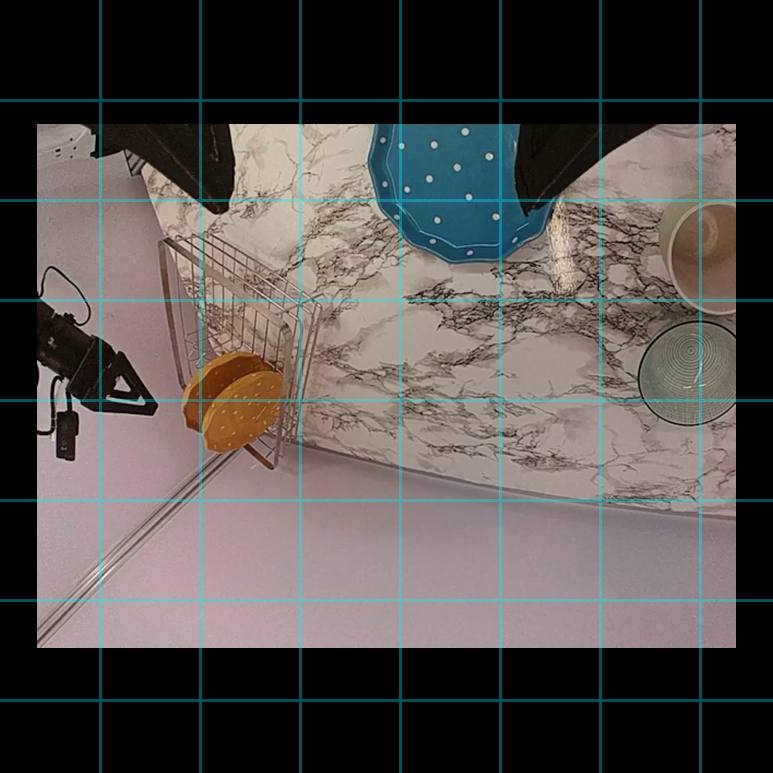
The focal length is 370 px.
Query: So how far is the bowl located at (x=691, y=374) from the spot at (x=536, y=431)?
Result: 21.5 cm.
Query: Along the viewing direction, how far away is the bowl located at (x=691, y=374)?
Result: 29.1 cm.
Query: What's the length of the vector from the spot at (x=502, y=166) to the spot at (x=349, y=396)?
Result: 43.6 cm.
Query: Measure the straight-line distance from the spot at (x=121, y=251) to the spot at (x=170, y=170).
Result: 80.1 cm.
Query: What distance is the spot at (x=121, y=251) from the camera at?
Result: 63.5 cm.
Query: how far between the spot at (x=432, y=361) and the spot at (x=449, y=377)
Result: 3.1 cm.
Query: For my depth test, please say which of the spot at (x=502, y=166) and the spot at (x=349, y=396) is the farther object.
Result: The spot at (x=349, y=396).
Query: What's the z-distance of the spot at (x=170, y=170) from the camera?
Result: 6.5 cm.
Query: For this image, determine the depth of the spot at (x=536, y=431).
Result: 45.4 cm.
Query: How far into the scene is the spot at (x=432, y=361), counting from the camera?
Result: 48.5 cm.
